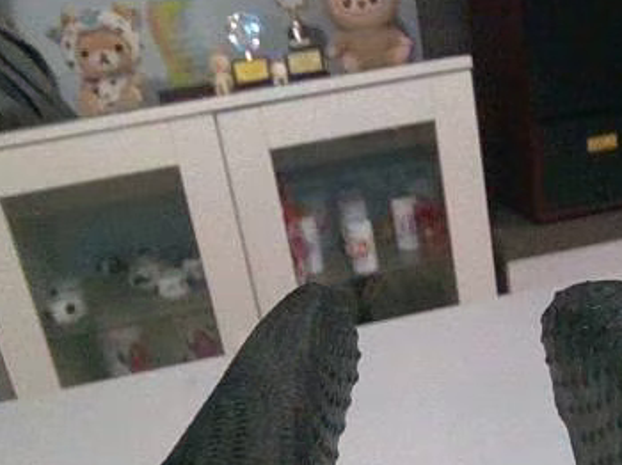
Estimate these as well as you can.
If you stretched a string from the spot at pixel (441, 238) straight to the spot at pixel (338, 263), how long would it be? 5.8 inches or so.
Tell me the distance between the camera and the spot at pixel (283, 265). 38.6 inches.
dist the spot at pixel (448, 238) to the spot at pixel (55, 352)? 21.4 inches
What's the depth of the spot at pixel (34, 307) in this frame? Close to 37.8 inches.
Let me know the depth of the spot at pixel (448, 238). About 39.2 inches from the camera.
